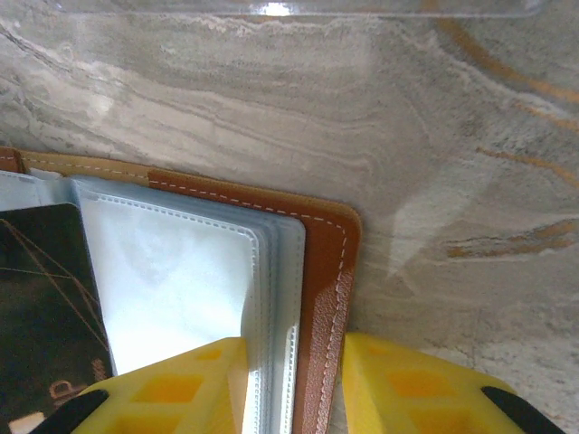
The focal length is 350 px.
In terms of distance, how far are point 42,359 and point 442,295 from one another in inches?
4.50

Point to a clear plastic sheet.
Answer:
[271,7]

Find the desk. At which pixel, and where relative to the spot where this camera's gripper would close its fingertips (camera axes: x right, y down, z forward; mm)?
(407, 136), offset (22, -51, -24)

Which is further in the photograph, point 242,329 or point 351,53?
point 242,329

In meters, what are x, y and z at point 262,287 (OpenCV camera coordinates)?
(-0.007, 0.017, 0.083)

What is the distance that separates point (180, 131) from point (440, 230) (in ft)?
0.214

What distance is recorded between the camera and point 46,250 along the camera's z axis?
0.319 feet

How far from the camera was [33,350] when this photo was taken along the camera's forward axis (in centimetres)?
10.1

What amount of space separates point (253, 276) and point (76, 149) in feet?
0.222

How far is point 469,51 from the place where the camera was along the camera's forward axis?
6.0 cm

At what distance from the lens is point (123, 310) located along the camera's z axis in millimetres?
105

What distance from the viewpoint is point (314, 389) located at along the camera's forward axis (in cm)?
9.9

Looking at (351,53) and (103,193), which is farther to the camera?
(103,193)

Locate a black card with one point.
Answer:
[41, 298]

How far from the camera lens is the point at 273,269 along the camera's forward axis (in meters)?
0.083

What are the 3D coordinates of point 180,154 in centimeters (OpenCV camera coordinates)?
(-2.8, -1.6, 9.0)

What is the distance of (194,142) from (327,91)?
0.036m

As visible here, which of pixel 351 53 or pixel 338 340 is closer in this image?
pixel 351 53

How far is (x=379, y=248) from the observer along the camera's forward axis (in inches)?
3.19

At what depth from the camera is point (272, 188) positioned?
85 millimetres
